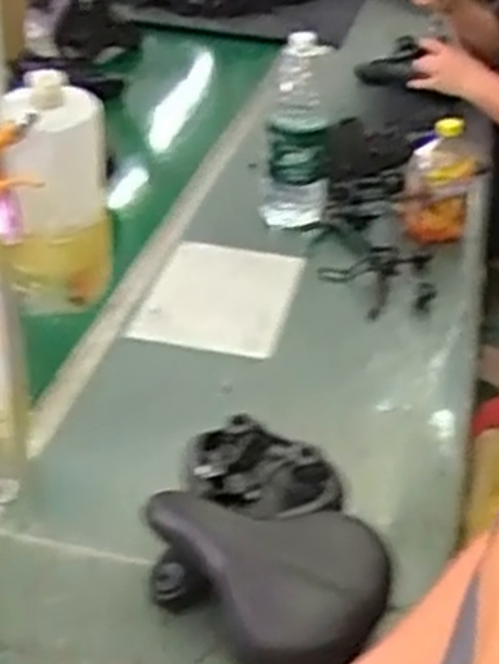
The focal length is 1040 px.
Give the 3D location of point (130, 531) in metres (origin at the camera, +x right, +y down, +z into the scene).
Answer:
(-0.126, 0.209, 1.117)

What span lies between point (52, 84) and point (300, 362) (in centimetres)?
56.7

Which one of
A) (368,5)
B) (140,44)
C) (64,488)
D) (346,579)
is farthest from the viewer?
(368,5)

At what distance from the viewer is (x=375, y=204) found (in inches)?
66.65

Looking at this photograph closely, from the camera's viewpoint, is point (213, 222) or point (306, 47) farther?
point (213, 222)

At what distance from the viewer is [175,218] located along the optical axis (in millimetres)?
1667

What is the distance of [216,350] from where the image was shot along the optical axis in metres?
1.371

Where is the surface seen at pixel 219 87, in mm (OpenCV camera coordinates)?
(-74, -607, 2546)

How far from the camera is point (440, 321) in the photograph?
1.490 m

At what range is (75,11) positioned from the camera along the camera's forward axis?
2104 millimetres

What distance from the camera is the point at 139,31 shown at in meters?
2.273

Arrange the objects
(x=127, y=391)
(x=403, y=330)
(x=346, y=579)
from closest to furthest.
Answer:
1. (x=346, y=579)
2. (x=127, y=391)
3. (x=403, y=330)

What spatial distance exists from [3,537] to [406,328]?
64.0 cm

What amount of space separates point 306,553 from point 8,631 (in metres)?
0.296

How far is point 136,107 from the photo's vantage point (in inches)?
87.55

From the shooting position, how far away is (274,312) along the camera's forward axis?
1470 millimetres

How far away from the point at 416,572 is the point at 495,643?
0.813 meters

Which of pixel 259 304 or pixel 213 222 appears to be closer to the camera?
pixel 259 304

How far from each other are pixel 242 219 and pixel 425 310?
0.354 metres

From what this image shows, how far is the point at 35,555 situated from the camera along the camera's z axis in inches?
42.96

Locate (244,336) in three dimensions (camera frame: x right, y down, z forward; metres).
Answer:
(-0.007, 0.005, 1.403)

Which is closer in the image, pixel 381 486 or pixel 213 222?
pixel 381 486

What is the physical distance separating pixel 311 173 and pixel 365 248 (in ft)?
0.480
